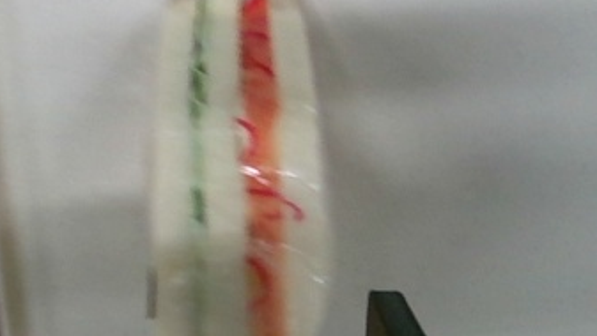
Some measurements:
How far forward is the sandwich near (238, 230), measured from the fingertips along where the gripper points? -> The sandwich near (238, 230) is 13 mm ahead.
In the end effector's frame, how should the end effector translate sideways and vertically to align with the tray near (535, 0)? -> It's 125 mm to the right and 66 mm up.
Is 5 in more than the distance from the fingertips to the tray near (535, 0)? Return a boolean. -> false
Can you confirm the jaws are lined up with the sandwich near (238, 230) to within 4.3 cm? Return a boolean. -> true
